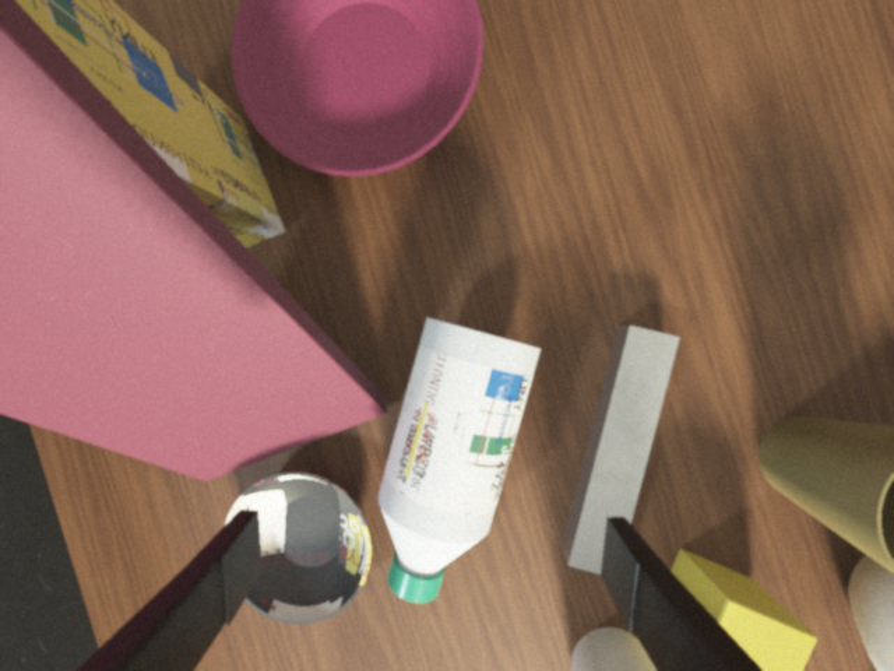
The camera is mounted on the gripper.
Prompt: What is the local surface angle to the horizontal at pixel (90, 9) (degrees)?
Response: 90 degrees

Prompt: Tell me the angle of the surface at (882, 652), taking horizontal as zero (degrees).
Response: 74 degrees

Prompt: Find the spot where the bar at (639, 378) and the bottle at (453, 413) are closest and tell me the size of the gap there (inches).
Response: 2.0 inches

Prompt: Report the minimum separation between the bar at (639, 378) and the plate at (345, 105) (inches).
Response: 6.0 inches

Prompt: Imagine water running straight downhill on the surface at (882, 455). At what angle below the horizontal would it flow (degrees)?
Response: 84 degrees

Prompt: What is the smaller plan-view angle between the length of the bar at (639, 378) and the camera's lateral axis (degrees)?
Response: 76 degrees

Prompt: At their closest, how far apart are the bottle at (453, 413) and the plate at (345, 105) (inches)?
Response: 3.5 inches

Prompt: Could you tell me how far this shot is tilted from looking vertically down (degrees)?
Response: 4 degrees

